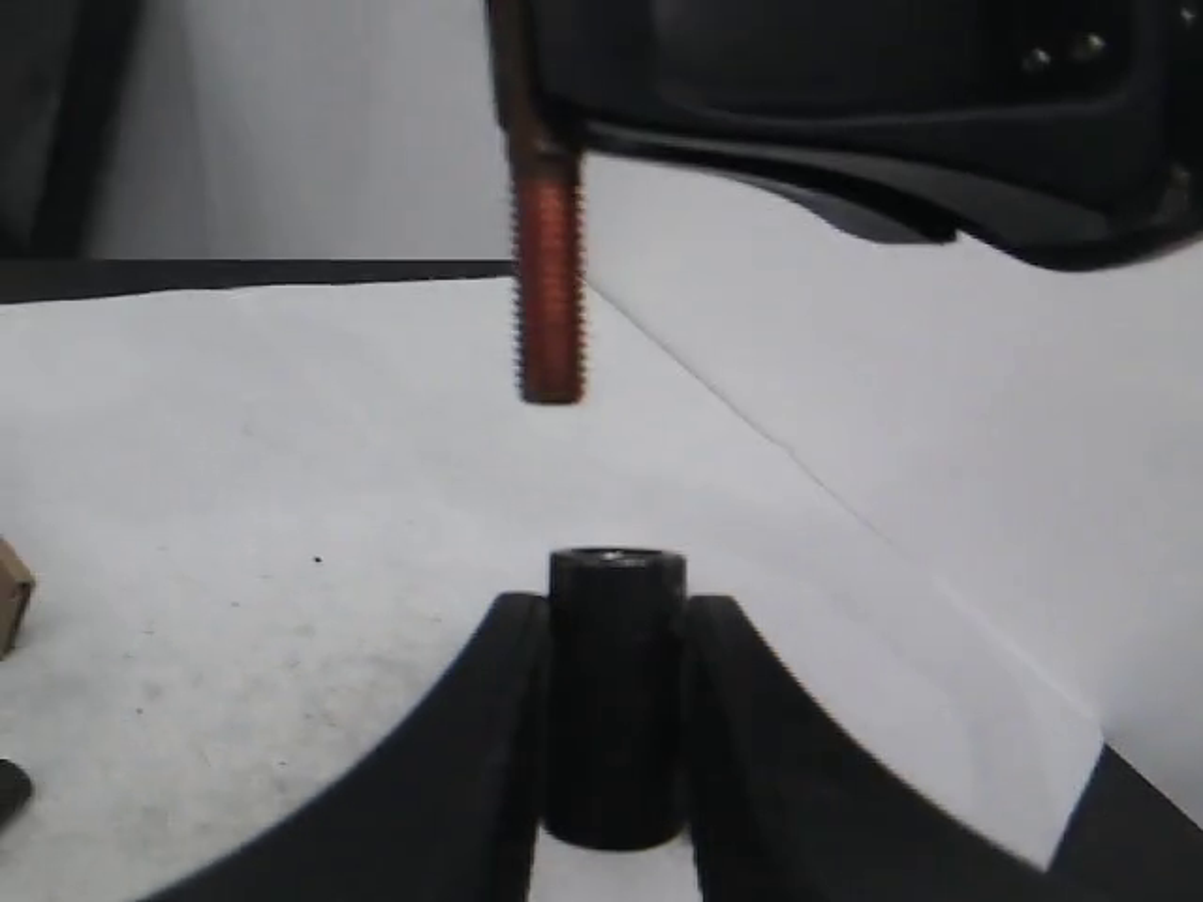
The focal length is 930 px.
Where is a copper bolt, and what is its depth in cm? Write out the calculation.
Pixel: (547, 282)
Edge pixels: (546, 159), (553, 403)
Apparent size = sqrt((553 - 546)^2 + (403 - 159)^2) = 244 px
Real size: about 2.9 cm
Depth = focal length * real size / apparent size = 930 * 2.9 / 244 = 11.1 cm
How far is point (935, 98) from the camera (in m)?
0.11
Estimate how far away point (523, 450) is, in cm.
63.6
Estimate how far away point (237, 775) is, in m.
0.36
